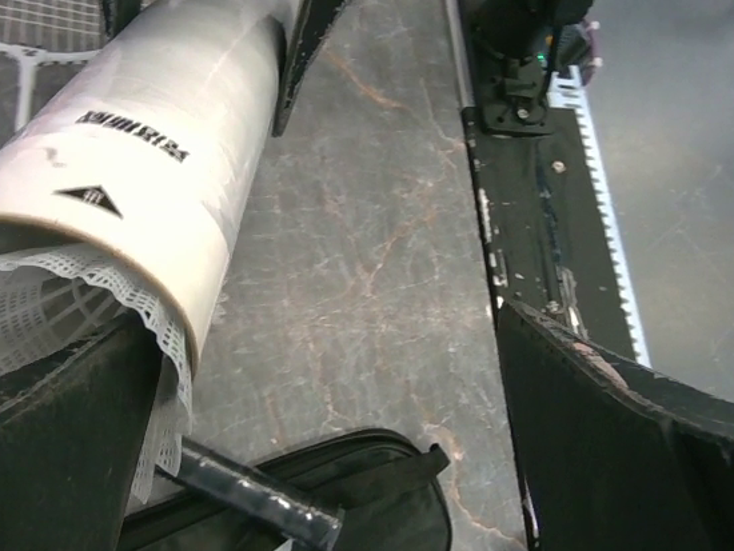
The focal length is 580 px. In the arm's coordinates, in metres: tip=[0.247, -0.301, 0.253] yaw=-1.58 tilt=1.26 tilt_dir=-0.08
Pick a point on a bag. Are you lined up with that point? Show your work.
Bag: pixel (363, 470)
Where the gripper would land if lowered vertically: (255, 408)
Error right in the picture ≈ 0.066 m
Error up in the picture ≈ -0.038 m
Picture right, in the arm's axes = (cos(yaw), sin(yaw)) = (cos(-1.58), sin(-1.58)) = (-0.009, -1.000)
Picture up, in the arm's axes = (-sin(yaw), cos(yaw)) = (1.000, -0.009)
Move = error right · picture right + error up · picture up = 0.066 · (-0.009, -1.000) + (-0.038) · (1.000, -0.009) = (-0.039, -0.066) m
Goal = tip + move = (0.247, -0.301) + (-0.039, -0.066) = (0.208, -0.367) m
Distance to move = √((-0.039)² + (-0.066)²) = 0.077 m
Lined up (within 0.02 m)? 0.077 ≥ 0.02, so no
